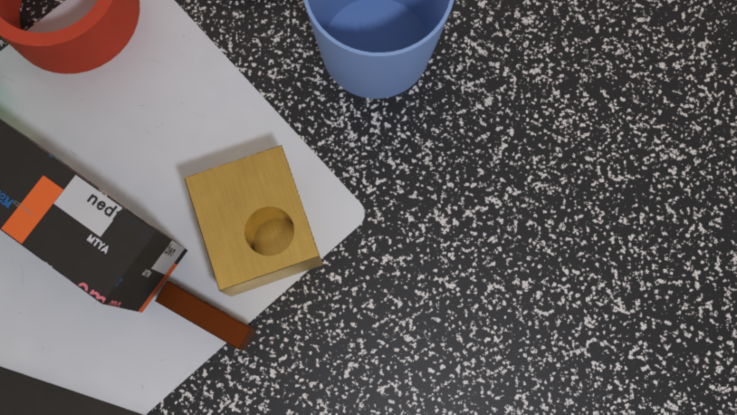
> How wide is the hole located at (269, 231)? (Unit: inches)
approximately 1.2 in
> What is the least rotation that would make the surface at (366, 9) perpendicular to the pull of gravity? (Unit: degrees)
approximately 0 degrees
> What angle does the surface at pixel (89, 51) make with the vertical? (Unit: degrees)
approximately 0 degrees
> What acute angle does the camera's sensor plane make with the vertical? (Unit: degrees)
approximately 79 degrees
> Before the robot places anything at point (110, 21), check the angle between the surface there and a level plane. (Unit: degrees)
approximately 90 degrees
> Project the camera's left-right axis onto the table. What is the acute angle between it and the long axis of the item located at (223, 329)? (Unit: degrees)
approximately 29 degrees
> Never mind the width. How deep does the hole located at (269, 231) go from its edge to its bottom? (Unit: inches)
approximately 1.6 in
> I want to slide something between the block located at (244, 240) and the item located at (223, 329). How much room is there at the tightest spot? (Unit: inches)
approximately 0.4 in
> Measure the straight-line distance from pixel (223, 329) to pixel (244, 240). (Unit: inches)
approximately 2.2 in
